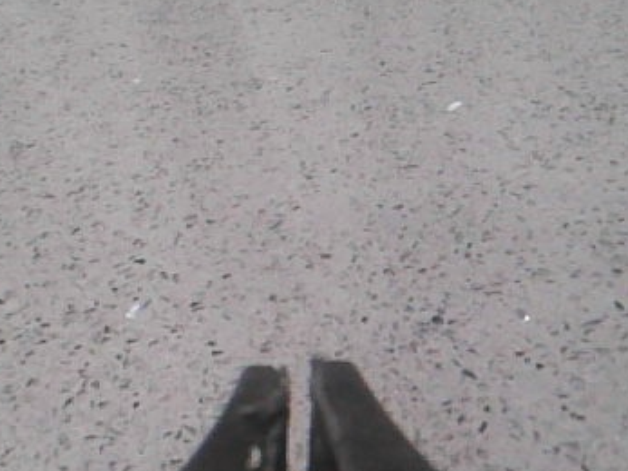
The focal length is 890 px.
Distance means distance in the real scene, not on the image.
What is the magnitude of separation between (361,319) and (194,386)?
4.0cm

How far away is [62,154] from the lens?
0.273 metres

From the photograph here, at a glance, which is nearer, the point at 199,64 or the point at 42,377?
the point at 42,377

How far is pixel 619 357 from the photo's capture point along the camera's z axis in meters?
0.186

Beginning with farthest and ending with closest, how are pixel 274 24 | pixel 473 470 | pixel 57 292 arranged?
pixel 274 24
pixel 57 292
pixel 473 470

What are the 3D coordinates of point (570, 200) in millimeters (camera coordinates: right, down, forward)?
(66, -9, 230)

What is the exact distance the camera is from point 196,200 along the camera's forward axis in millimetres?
246

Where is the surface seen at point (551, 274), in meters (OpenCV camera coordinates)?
(0.055, 0.009, 0.208)

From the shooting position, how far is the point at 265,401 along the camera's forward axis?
0.100 meters

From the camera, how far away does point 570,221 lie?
224 mm

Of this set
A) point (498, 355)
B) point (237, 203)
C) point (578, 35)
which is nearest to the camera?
point (498, 355)

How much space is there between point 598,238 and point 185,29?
0.190 metres

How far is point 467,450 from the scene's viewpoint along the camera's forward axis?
6.73 inches

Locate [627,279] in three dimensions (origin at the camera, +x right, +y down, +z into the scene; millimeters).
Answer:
(71, 10, 204)

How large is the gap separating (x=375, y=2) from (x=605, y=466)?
22.7 centimetres

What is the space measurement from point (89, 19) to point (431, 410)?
247mm

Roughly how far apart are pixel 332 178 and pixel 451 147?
36 mm

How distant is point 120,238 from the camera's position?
235mm

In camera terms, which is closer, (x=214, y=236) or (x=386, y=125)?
(x=214, y=236)

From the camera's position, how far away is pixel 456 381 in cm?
18.5

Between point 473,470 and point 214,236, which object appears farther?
point 214,236

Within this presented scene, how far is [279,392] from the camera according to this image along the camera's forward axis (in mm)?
103

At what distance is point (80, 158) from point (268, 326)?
10.1cm
